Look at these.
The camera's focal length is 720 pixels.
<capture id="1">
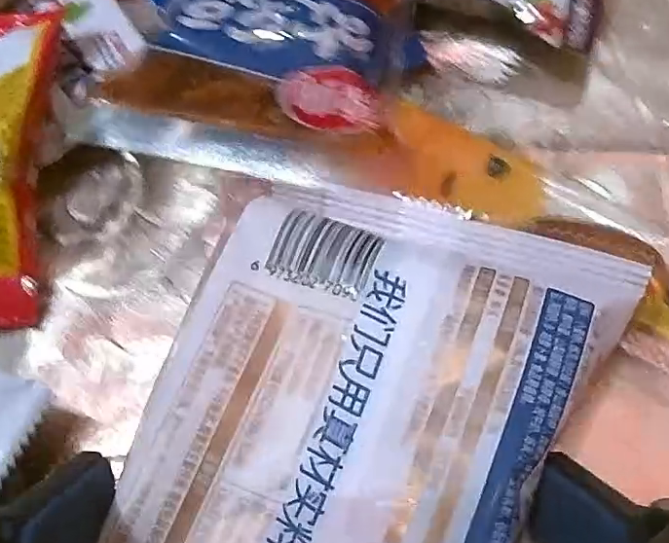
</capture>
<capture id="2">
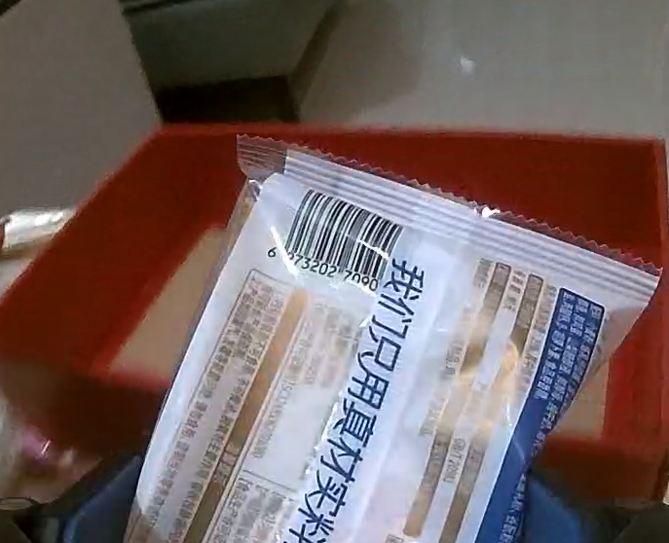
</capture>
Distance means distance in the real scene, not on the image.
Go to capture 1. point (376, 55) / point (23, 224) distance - 0.106 m
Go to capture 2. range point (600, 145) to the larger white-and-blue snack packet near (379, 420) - 0.260 m
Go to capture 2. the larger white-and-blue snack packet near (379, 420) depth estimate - 0.126 m
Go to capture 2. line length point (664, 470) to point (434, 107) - 0.944 m
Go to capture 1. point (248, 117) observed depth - 0.177 m
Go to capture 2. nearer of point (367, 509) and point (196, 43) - Point (367, 509)
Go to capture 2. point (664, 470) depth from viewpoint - 0.203 m
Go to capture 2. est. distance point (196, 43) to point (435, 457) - 0.903 m
